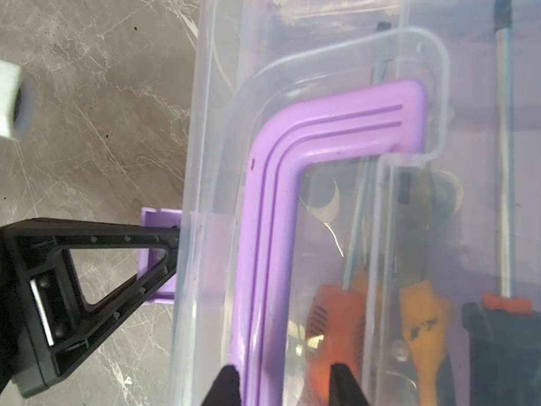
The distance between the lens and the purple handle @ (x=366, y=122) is 10 centimetres.
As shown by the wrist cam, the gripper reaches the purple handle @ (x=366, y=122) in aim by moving up.
